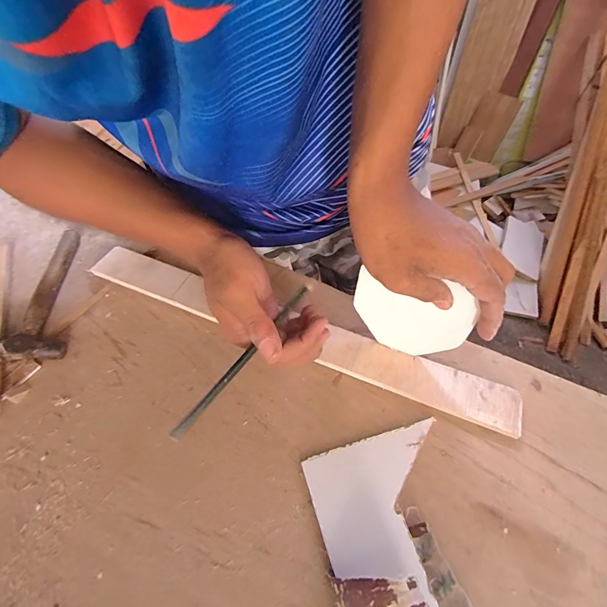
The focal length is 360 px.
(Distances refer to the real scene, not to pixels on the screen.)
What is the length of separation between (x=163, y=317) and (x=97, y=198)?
0.461 ft

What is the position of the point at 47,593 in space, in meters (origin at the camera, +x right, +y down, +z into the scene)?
(-0.181, 0.205, 0.256)

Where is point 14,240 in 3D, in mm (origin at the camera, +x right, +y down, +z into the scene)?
(-384, -84, 482)

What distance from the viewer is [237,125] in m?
0.222

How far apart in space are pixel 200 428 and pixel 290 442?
0.275ft

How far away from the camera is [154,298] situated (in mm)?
425

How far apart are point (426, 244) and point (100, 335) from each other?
35.3cm

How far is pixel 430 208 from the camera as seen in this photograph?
0.254 meters

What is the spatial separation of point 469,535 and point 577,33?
204.9 cm

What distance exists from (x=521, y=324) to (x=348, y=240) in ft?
4.020

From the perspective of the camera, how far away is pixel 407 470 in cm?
30.6

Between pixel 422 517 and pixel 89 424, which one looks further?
pixel 89 424

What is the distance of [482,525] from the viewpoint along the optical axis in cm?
28.9

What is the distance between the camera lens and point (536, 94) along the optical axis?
5.367 feet

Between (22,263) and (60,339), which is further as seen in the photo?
(22,263)

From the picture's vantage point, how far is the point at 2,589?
256 millimetres

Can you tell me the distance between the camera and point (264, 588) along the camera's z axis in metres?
0.261

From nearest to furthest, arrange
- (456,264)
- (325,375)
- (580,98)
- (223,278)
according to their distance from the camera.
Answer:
(456,264), (223,278), (325,375), (580,98)

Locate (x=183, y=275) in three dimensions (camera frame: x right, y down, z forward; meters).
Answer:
(-0.144, -0.034, 0.435)

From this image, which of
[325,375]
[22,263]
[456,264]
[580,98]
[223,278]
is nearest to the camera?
[456,264]

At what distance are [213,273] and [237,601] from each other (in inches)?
9.47

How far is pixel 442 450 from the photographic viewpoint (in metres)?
0.325

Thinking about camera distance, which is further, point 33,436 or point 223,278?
point 33,436
